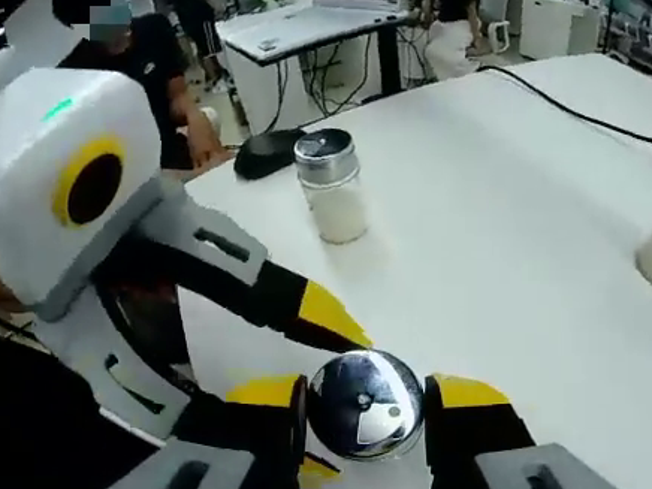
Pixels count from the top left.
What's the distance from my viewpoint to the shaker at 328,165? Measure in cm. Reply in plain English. That's 21.1 cm.
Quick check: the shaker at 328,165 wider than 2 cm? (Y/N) Y.
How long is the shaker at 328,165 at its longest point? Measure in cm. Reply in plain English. Roughly 9.4 cm at its longest.
